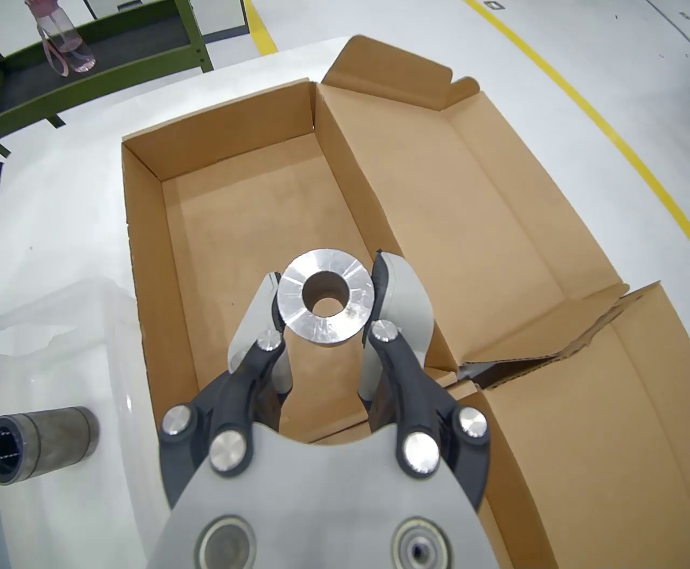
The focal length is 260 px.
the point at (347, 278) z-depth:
10.8 centimeters
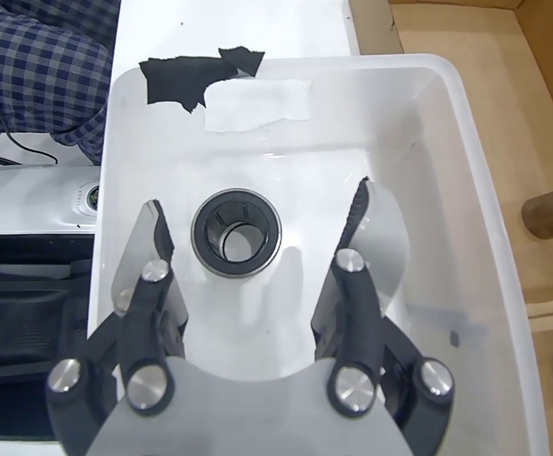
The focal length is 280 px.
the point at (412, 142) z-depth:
18.7 centimeters
